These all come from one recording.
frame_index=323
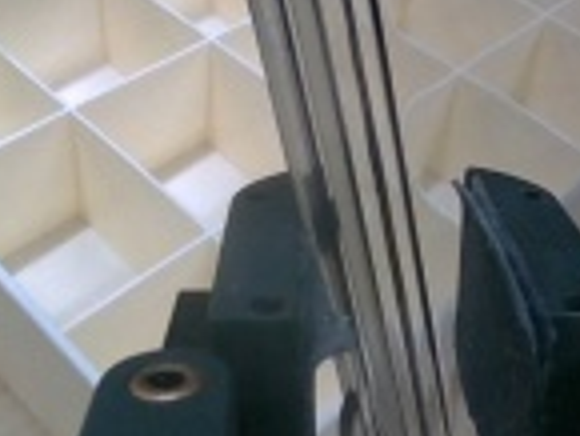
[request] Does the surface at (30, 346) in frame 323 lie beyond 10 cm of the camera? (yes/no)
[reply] Yes
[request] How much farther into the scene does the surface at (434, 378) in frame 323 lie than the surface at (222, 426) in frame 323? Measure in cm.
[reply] 2.9 cm
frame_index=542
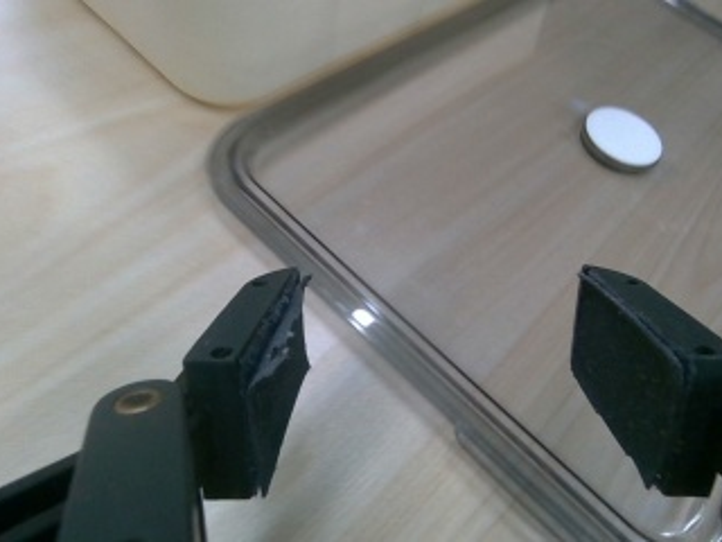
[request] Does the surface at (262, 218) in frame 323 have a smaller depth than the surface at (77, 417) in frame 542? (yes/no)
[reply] Yes
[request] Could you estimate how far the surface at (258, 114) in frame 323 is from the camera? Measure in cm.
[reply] 28.9 cm
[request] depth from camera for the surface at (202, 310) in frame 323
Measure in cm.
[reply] 8.5 cm
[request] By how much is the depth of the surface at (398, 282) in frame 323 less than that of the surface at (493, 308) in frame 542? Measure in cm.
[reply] 7.5 cm
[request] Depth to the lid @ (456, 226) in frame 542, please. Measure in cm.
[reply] 17.7 cm
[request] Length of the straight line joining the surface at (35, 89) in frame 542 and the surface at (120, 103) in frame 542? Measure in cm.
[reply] 2.9 cm
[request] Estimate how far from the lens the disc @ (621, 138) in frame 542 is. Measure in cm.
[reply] 20.9 cm
